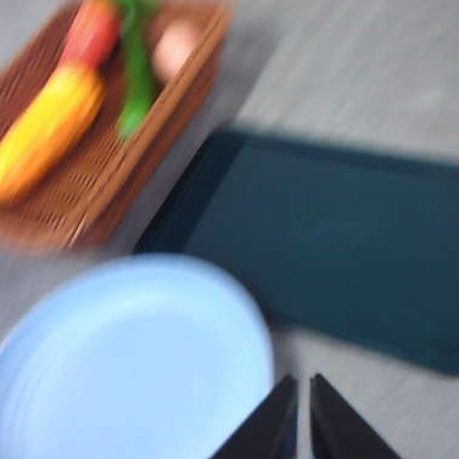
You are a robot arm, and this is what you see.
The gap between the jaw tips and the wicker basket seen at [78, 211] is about 311mm.
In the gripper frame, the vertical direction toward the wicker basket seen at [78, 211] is down.
